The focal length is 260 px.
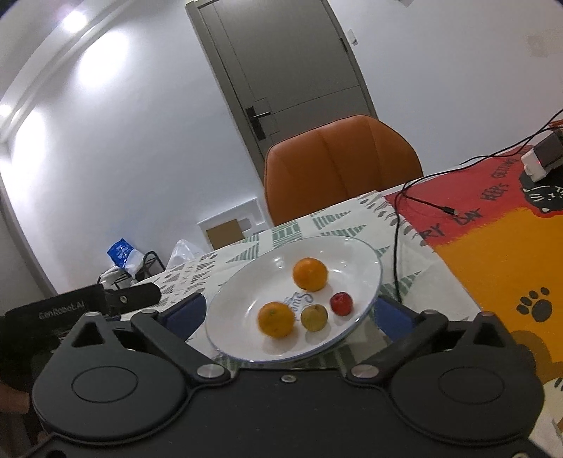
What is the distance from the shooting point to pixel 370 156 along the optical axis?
756mm

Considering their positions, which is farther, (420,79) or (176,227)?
(176,227)

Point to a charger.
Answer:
(542,159)

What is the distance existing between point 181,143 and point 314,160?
48.70 inches

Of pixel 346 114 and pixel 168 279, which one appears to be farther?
pixel 346 114

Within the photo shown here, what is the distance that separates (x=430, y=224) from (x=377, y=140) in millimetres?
475

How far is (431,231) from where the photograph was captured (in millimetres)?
335

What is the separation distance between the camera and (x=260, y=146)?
1.65 metres

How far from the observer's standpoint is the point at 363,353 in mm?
210

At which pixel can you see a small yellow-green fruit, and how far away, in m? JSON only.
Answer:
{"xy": [314, 317], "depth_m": 0.247}

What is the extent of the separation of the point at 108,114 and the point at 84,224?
97.3 cm

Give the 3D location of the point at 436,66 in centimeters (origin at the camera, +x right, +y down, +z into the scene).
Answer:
(56.4, -63.7, 73.7)

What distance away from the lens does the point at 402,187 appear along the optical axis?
51.9cm

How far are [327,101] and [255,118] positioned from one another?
1.576 ft

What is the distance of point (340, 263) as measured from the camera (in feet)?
1.04

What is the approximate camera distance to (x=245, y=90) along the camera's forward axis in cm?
150.6

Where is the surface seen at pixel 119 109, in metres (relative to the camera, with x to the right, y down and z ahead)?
(-1.248, -0.909, 1.477)

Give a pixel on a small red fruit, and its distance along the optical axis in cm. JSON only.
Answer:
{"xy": [340, 303], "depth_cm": 25.1}

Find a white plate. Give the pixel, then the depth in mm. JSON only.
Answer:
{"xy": [366, 257], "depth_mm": 284}

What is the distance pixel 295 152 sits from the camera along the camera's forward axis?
30.03 inches

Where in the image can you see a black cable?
(396, 229)

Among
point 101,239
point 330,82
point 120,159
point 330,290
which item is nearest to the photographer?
point 330,290
